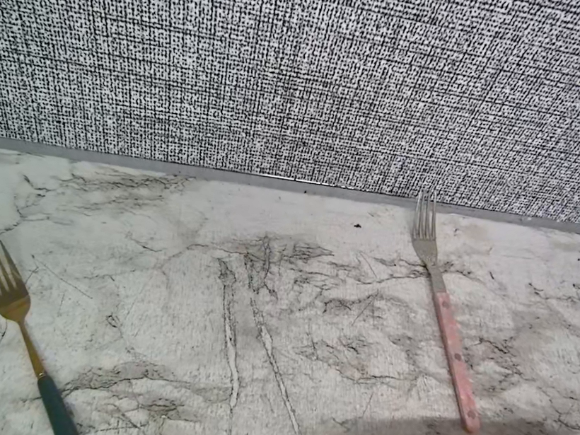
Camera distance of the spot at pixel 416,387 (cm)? Approximately 37.9 cm.
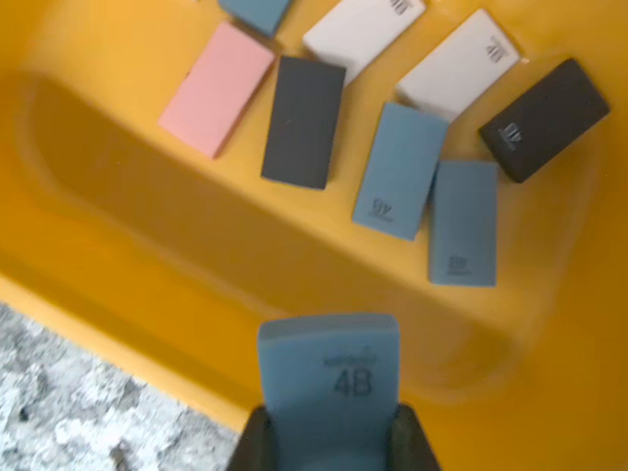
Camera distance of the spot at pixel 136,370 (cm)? Approximately 14.1 cm.
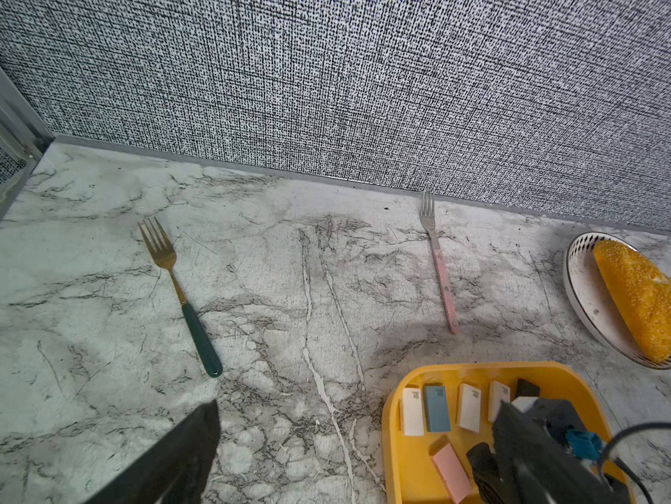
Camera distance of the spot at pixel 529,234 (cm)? Approximately 46.2 cm.
